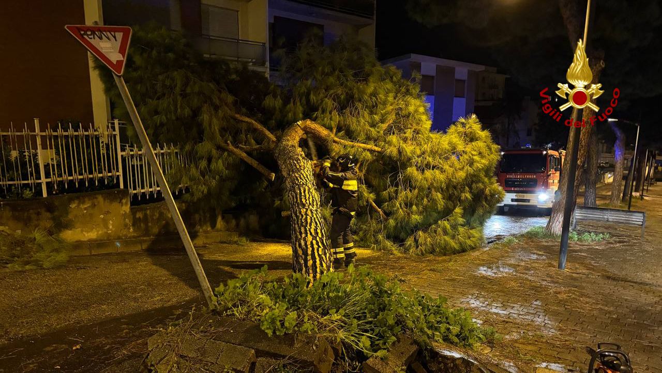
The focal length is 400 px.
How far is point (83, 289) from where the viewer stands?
15.7 feet

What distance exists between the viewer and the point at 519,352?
3.97 m

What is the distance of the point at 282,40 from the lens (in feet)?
26.0

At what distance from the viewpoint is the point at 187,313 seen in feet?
13.8

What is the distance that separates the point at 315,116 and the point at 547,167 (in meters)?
10.8

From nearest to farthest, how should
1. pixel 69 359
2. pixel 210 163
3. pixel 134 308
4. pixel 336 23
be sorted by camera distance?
pixel 69 359, pixel 134 308, pixel 210 163, pixel 336 23

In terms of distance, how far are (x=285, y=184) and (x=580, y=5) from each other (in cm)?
855

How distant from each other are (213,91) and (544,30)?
387 inches

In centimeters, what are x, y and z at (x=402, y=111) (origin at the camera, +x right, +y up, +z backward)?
(144, 151, -805)

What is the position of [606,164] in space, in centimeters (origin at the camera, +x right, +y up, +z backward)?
(2795, 223, -4050)

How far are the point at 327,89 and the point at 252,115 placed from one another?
1.65 metres

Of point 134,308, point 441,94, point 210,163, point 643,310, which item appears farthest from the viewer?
point 441,94

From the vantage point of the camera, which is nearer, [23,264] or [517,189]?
[23,264]

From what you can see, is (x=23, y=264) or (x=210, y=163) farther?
(x=210, y=163)

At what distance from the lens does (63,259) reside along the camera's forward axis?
5.80 m

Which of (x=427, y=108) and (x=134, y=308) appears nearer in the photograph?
(x=134, y=308)

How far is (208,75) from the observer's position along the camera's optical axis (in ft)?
24.2

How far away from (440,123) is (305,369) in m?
27.4

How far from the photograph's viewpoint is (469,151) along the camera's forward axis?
8305mm

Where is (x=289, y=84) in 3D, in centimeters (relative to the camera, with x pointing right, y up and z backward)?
(-84, 206, -811)

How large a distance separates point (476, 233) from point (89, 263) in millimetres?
7062

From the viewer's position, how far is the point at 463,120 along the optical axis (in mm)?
8641

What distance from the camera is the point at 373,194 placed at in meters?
8.02
